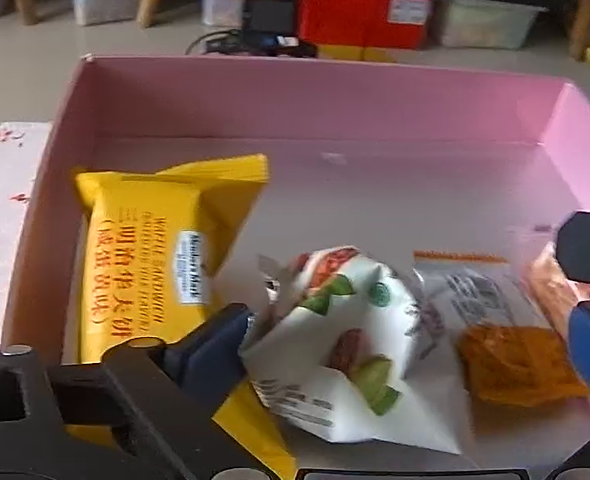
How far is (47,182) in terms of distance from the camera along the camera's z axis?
192 mm

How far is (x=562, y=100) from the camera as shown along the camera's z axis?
28.8cm

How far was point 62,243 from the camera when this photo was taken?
198 millimetres

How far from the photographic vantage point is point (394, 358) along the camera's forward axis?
153 millimetres

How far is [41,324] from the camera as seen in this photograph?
0.557ft

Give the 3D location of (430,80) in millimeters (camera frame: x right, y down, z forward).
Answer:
(65, -78, 274)

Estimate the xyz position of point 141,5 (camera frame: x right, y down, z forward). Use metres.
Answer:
(-0.285, -0.398, 0.950)

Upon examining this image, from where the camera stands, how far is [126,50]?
92.1 cm

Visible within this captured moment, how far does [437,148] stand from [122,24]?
0.85 m

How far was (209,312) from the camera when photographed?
16.5 cm

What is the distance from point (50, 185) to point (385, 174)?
0.16m

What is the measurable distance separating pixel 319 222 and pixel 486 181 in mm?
93

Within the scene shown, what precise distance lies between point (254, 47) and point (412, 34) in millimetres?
356

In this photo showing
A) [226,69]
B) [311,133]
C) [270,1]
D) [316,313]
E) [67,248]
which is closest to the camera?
[316,313]

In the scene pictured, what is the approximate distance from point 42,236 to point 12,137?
0.12m

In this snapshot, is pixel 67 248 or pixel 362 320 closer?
pixel 362 320

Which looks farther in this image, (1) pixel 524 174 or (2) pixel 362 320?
(1) pixel 524 174

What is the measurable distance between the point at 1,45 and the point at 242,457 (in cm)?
103.0

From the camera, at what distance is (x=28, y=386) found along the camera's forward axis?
85 mm

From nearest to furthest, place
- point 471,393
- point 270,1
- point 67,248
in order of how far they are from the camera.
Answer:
point 471,393
point 67,248
point 270,1

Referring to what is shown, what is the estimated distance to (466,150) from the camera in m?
0.30

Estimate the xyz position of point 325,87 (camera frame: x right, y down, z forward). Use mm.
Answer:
(13, -70, 266)

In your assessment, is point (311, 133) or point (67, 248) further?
point (311, 133)
